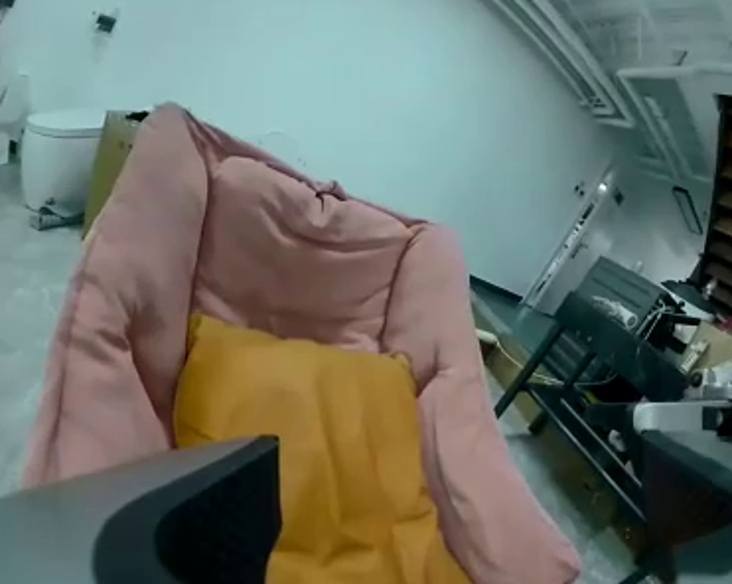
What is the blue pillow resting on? The pillow is mustard yellow, not blue; it rests on a padded seat.
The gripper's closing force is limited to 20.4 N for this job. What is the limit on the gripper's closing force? The closing force is limited to 20.4 N.
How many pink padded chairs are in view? There is one pink padded chair.
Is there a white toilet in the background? Yes, a white toilet stands by the wall on the left.
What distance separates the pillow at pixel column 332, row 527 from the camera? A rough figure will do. 11 inches
